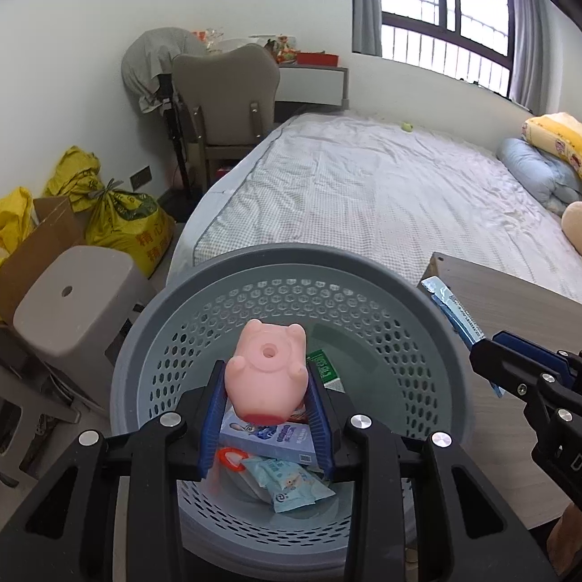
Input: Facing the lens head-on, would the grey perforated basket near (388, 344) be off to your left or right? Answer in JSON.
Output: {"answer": "left"}
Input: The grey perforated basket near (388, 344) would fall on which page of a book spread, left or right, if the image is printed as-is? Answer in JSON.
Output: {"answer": "right"}
